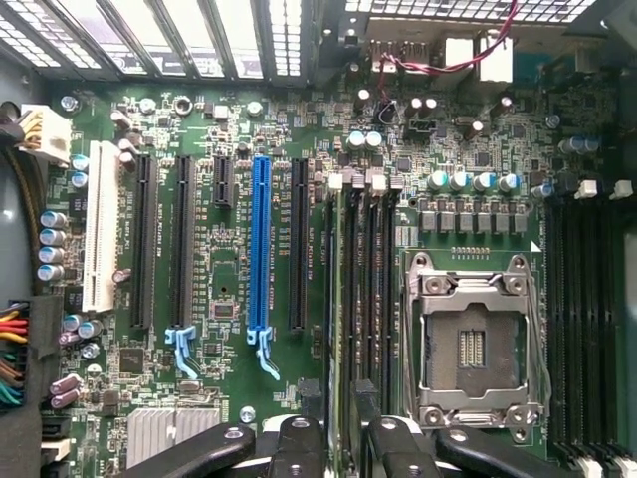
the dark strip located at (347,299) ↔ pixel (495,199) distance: 10.1 cm
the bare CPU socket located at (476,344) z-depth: 21.5 cm
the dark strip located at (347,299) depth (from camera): 21.1 cm
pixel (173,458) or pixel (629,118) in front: pixel (173,458)
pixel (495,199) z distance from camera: 22.1 cm
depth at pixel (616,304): 22.1 cm
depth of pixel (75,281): 20.7 cm
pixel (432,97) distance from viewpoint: 22.1 cm
